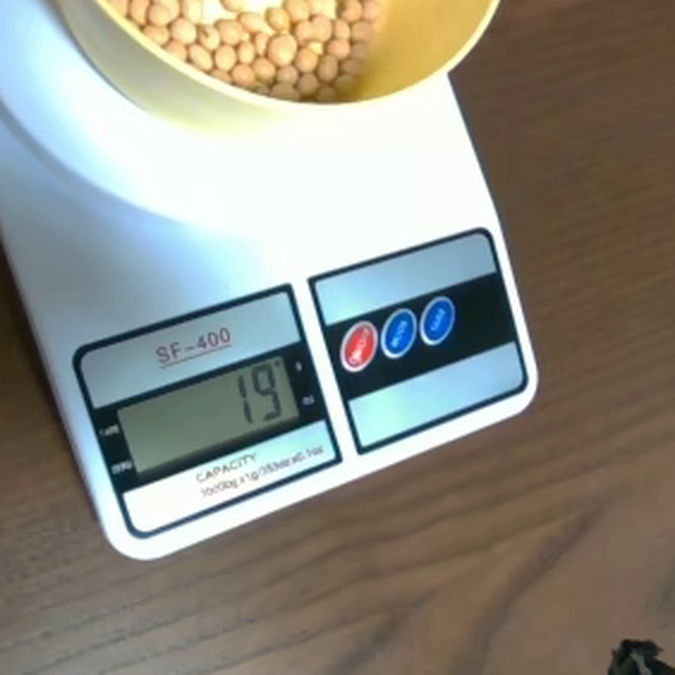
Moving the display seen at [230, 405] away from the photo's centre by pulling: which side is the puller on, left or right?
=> left
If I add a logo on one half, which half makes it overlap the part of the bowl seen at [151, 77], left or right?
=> left
